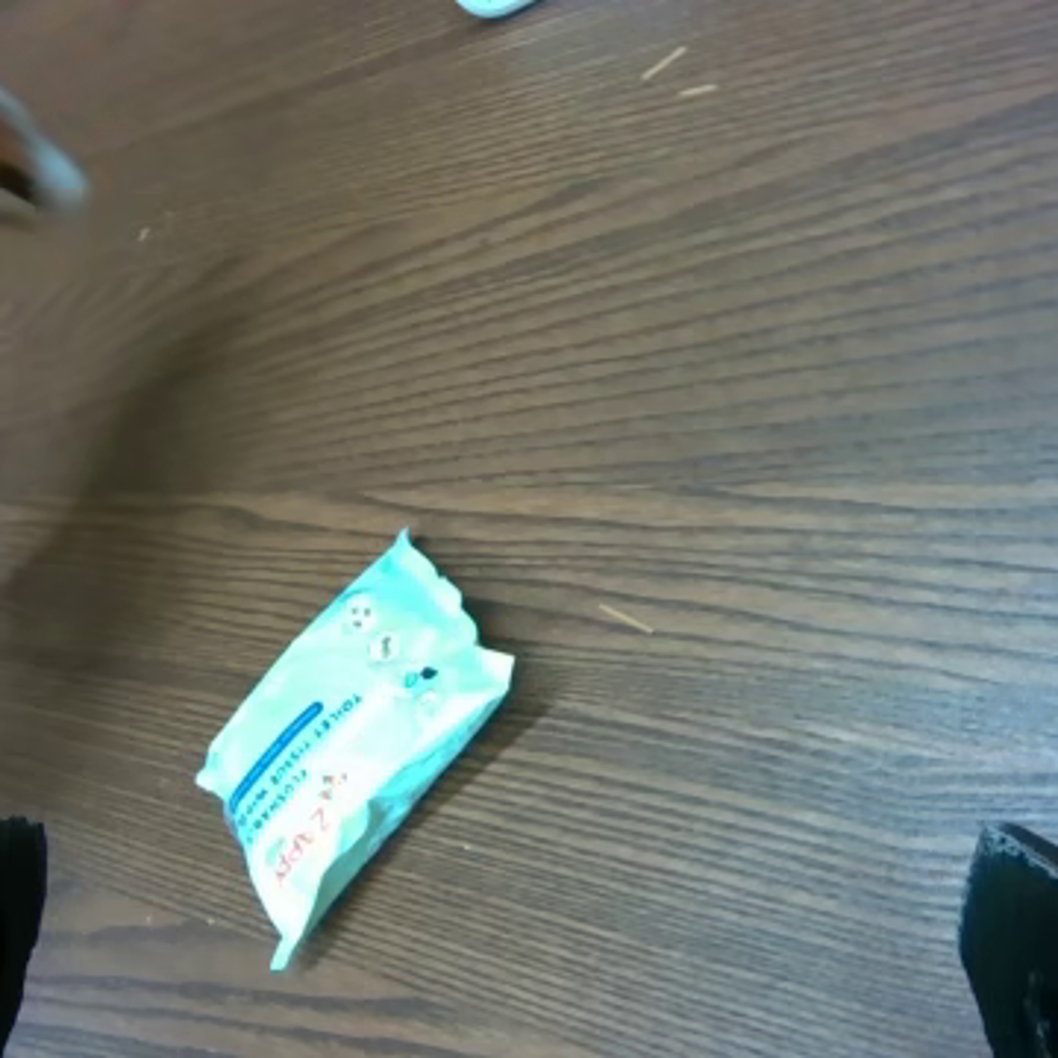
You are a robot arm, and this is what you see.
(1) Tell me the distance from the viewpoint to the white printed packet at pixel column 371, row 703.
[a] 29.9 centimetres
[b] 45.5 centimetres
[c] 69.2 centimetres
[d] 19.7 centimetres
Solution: a
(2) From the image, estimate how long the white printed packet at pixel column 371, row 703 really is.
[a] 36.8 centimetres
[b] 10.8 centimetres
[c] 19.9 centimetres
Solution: b
